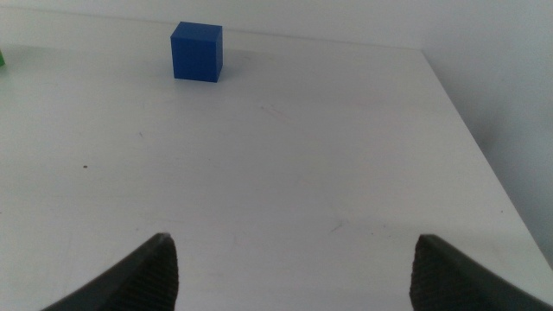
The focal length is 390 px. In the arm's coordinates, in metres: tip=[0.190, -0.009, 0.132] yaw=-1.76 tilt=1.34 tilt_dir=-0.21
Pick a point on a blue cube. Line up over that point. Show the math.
Blue cube: pixel (196, 38)
Going straight down, the gripper lands: below the image
Gap right in the image: about -0.094 m
Gap up in the image: about 0.359 m
Image right, in the arm's axes = (cos(yaw), sin(yaw)) = (cos(-1.76), sin(-1.76)) = (-0.188, -0.982)
Image up, in the arm's axes = (-sin(yaw), cos(yaw)) = (0.982, -0.188)
Move = gap right * image right + gap up * image up = -0.094 * (-0.188, -0.982) + 0.359 * (0.982, -0.188) = (0.370, 0.025) m
Goal = tip + move = (0.190, -0.009) + (0.370, 0.025) = (0.560, 0.016) m
Length of the move = sqrt(0.370^2 + 0.025^2) = 0.371 m
Lined up to begin with (within 0.02 m)? 0.371 >= 0.02, so no
